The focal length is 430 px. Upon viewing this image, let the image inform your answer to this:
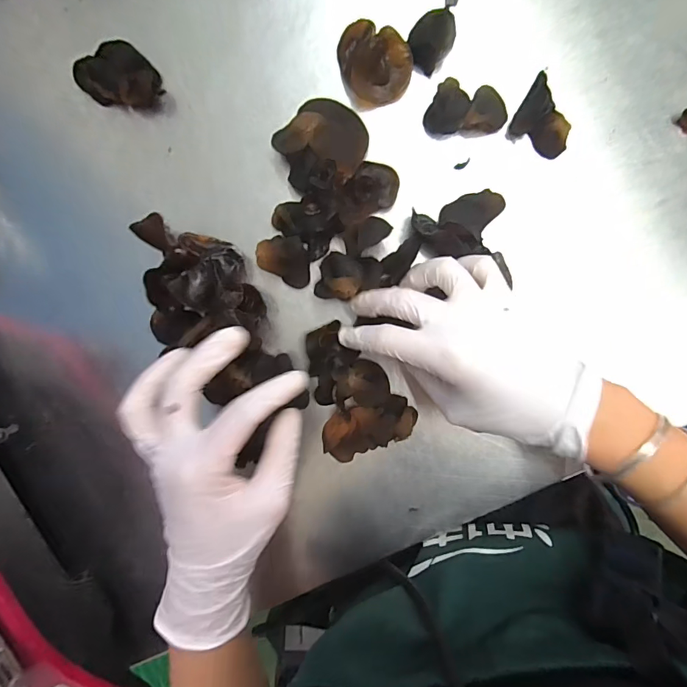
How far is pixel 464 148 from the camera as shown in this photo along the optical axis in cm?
29.7

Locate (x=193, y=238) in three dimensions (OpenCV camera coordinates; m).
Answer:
(-0.102, -0.071, 0.303)

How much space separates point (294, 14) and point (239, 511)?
1.064 feet

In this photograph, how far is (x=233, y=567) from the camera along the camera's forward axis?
0.799ft

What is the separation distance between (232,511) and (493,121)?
29.7 centimetres

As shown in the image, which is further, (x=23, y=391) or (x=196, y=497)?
(x=23, y=391)

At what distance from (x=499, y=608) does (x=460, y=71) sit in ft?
1.17

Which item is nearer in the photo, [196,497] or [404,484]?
[196,497]

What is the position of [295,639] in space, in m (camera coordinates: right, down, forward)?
(-0.029, 0.186, 0.264)

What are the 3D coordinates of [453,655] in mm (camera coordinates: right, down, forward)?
(59, 165, 217)

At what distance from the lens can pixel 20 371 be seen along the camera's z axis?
34.4 cm

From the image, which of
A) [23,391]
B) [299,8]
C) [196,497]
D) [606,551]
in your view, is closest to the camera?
[196,497]

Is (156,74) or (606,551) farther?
(156,74)

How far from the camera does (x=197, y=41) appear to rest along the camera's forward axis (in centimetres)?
30.6

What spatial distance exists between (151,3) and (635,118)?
0.34 m

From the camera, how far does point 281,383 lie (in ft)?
0.83

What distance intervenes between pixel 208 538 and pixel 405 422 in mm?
141

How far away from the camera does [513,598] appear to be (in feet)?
0.89

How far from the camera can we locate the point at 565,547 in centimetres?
29.0

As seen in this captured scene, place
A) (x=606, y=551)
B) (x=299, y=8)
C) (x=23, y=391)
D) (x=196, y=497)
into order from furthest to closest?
1. (x=23, y=391)
2. (x=299, y=8)
3. (x=606, y=551)
4. (x=196, y=497)

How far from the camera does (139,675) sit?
0.32 meters

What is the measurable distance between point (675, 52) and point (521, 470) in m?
0.30

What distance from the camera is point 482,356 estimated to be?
0.24 m
